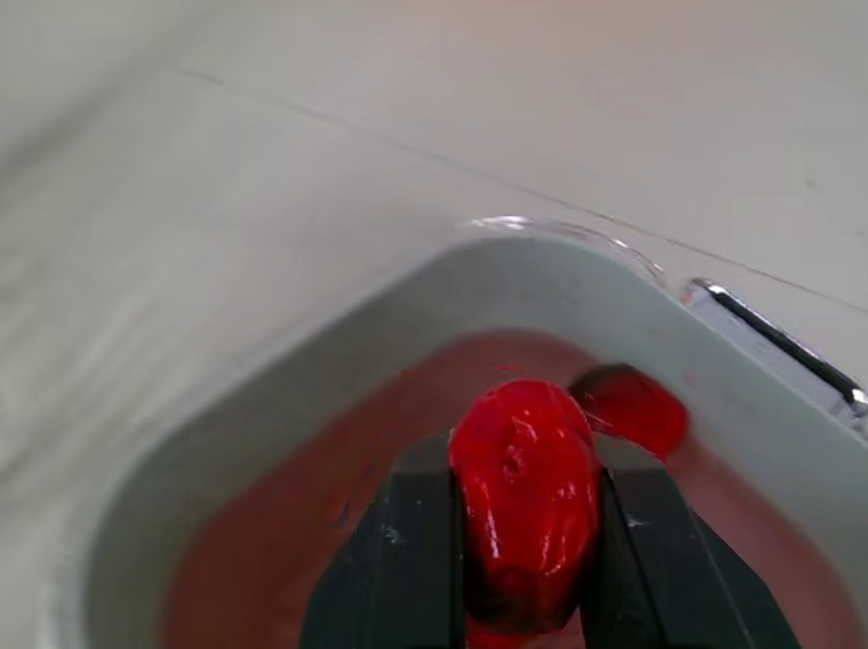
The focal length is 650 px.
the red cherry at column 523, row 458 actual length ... 1.2 inches
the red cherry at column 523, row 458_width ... 0.6 inches
